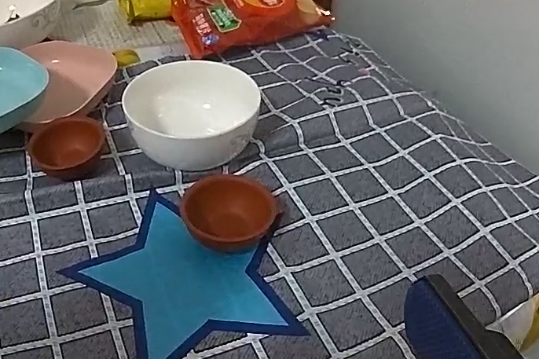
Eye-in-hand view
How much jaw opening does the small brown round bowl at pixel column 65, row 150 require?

7.0 cm

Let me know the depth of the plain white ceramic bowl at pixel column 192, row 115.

46.3 cm

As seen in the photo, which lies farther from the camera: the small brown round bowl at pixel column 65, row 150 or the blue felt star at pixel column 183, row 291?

the small brown round bowl

